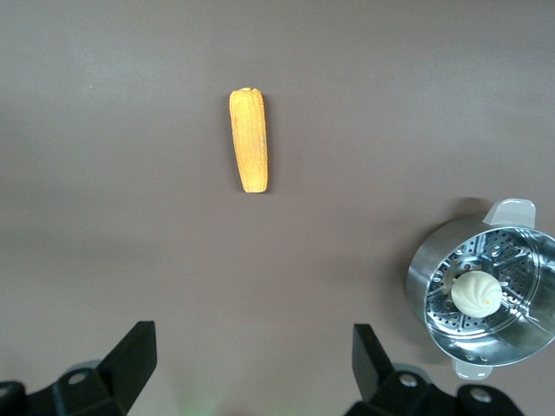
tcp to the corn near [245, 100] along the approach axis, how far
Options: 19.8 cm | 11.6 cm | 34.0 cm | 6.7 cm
34.0 cm

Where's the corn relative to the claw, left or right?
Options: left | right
left

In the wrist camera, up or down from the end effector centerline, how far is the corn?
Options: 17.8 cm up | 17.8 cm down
17.8 cm up

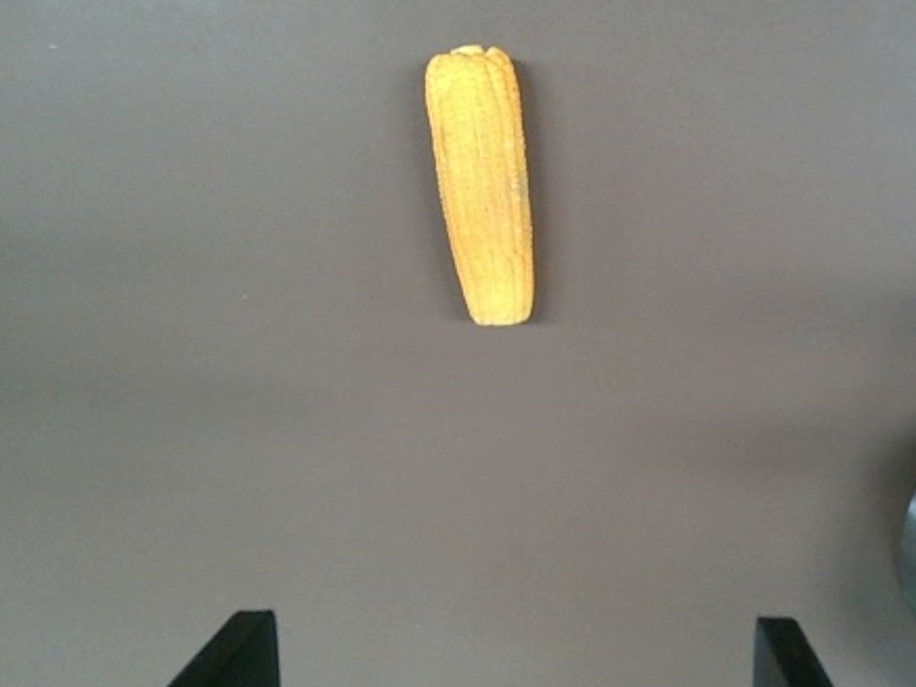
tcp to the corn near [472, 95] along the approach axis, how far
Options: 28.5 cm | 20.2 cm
28.5 cm

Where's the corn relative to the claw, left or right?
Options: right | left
left

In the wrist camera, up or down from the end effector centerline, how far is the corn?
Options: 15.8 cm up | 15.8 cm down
15.8 cm up

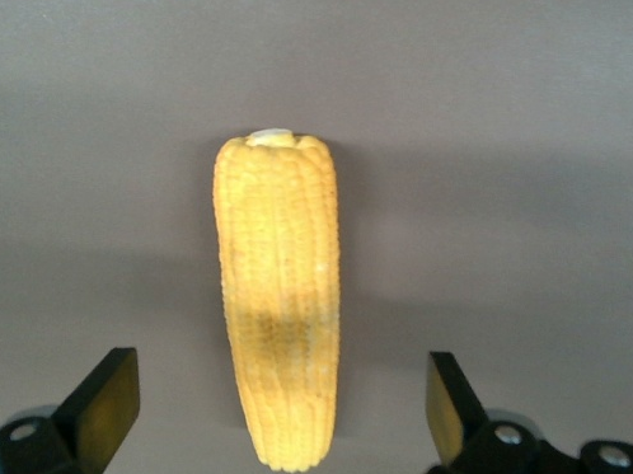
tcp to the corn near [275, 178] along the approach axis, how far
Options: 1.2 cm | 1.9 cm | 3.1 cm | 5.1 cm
3.1 cm

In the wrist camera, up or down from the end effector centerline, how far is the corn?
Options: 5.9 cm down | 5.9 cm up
5.9 cm up

